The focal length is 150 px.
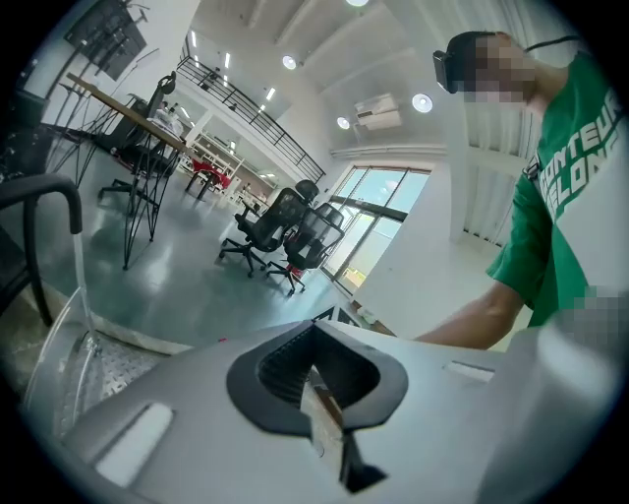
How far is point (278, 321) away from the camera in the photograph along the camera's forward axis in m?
1.174

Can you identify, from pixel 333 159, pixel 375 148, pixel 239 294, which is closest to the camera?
pixel 239 294

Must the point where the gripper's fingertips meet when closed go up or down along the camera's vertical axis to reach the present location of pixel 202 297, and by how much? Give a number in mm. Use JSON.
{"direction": "down", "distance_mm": 275}

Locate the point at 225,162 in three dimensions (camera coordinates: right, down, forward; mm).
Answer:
(-3451, -3361, 4868)

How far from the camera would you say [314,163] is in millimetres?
6414

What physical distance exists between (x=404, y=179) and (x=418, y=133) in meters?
1.699

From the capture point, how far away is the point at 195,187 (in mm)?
3295

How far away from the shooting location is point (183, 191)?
2.387 m

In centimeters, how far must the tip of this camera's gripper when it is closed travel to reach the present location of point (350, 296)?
384.7

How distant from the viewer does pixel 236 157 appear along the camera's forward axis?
16.295ft

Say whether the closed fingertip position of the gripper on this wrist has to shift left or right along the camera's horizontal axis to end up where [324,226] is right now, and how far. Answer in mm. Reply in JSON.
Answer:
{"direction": "right", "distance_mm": 115}

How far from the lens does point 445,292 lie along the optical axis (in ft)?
7.140

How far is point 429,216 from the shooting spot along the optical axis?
9.516 feet

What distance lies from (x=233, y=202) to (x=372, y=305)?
565.9cm

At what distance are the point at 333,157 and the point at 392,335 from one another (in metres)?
7.654

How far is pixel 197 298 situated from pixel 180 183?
3601 millimetres

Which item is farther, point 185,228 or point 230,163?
point 230,163

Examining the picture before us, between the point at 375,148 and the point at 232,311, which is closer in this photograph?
the point at 232,311

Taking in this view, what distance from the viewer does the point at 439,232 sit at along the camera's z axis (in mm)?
2633

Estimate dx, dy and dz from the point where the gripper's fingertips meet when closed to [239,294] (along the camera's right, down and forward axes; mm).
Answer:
(-632, 335, 1035)

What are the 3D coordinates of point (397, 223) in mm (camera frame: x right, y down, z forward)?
(2301, -677, 3745)

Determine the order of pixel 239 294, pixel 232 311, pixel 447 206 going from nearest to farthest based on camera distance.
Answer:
pixel 232 311
pixel 239 294
pixel 447 206

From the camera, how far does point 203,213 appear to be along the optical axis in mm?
2229

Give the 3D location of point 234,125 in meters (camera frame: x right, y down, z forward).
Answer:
(-2.735, -4.254, 3.902)

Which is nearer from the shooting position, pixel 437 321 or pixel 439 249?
pixel 437 321

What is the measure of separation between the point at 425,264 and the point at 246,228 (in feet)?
10.727

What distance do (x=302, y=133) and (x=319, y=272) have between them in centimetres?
578.3
